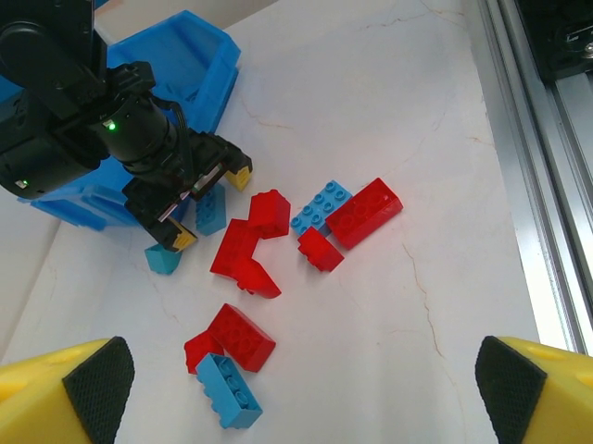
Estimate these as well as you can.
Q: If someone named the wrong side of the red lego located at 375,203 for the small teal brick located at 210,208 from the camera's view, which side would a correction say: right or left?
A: Left.
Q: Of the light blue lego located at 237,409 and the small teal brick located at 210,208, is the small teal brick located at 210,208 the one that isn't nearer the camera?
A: Yes.
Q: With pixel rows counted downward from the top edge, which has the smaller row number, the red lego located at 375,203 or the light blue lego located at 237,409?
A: The red lego.
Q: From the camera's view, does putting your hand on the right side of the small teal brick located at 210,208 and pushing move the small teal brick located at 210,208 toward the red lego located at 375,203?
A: No.
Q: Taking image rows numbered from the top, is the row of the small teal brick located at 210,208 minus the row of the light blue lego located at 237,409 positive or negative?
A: Negative.
